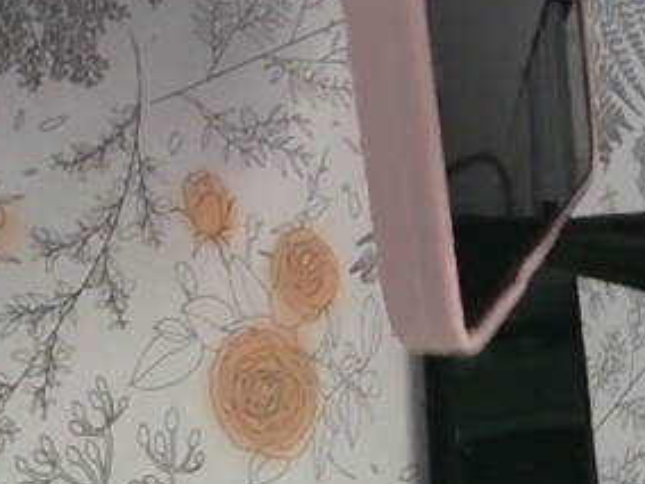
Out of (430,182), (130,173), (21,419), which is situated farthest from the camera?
(130,173)

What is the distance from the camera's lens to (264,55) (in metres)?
0.320

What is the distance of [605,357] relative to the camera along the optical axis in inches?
15.95

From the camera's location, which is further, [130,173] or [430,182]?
[130,173]

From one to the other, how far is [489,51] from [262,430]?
0.489 feet

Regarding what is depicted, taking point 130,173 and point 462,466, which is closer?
point 130,173

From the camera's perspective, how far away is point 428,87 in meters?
0.143

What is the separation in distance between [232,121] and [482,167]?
15.2 cm

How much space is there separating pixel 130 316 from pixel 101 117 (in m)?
0.057

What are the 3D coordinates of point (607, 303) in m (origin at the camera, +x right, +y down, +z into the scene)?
(0.118, 0.025, 0.417)

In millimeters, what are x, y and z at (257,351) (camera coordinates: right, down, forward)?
(-19, 32, 290)

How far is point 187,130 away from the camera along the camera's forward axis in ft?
0.958

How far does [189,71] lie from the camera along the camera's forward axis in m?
0.298

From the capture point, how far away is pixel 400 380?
0.326 meters

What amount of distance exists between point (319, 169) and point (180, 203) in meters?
0.058

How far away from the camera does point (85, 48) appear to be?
27.5cm

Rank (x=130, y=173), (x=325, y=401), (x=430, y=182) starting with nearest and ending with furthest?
(x=430, y=182) < (x=130, y=173) < (x=325, y=401)

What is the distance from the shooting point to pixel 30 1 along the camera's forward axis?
0.267 m

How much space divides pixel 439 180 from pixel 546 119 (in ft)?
0.249

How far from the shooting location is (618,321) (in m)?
0.418

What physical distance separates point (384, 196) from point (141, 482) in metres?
0.140

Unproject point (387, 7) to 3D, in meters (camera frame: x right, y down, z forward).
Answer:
(0.009, -0.034, 0.142)
